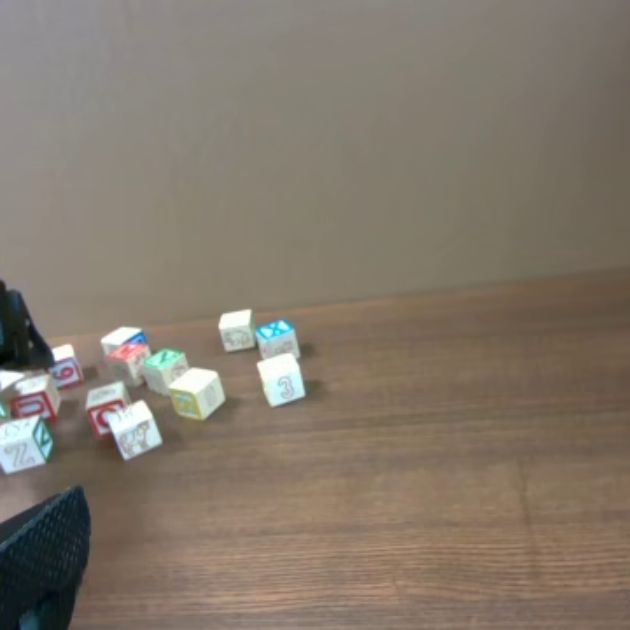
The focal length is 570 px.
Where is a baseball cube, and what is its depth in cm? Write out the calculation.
Pixel: (198, 387)
Edge pixels: (175, 411), (218, 377)
Size in the image = sqrt((218 - 175)^2 + (411 - 377)^2) = 55 px
Physical size ≈ 4.6 cm
Depth = focal length * physical size / size in the image = 570 * 4.6 / 55 = 47.7 cm
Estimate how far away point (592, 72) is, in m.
0.539
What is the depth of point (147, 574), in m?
0.330
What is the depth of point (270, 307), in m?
0.657
